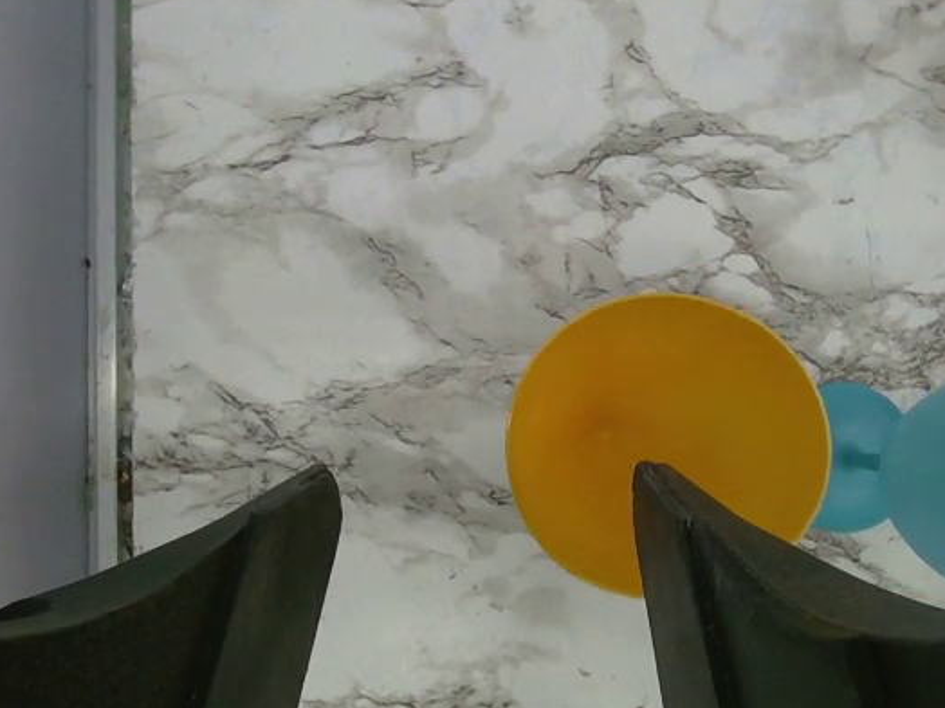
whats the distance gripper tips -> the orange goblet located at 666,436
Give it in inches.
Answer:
5.6 in.
